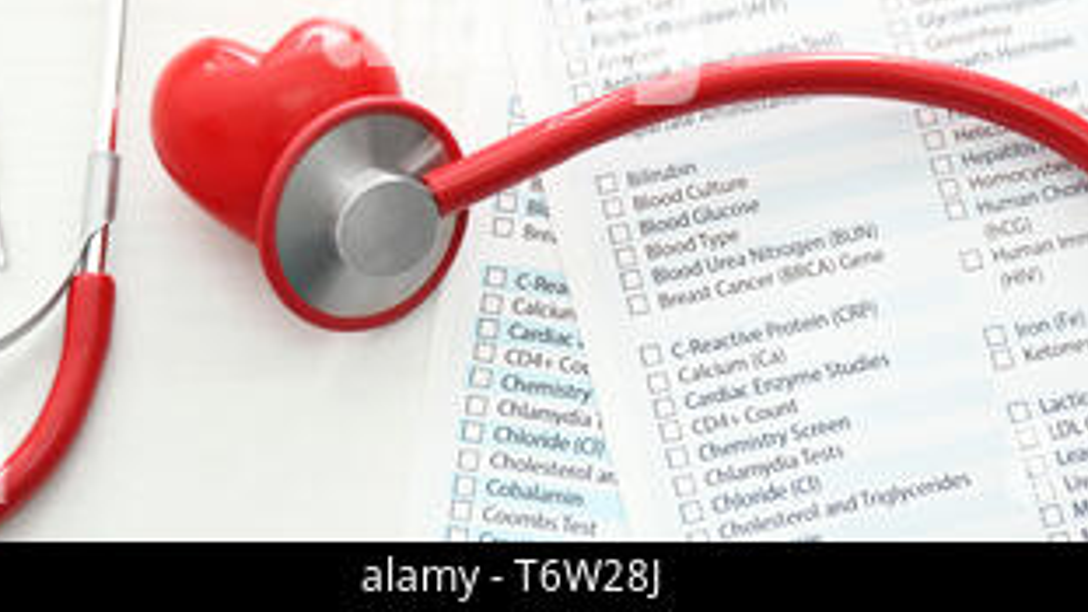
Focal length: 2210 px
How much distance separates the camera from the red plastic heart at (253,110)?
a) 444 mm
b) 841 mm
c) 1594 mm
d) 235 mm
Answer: a
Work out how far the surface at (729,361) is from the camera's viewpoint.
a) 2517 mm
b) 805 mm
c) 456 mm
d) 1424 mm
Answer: c
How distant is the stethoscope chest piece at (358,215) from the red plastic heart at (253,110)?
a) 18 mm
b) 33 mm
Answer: b
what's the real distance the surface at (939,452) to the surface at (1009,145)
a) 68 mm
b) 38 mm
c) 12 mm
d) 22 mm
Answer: a
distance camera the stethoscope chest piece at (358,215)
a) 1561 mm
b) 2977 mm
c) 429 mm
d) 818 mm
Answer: c
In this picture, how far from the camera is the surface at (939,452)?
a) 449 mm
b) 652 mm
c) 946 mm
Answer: a
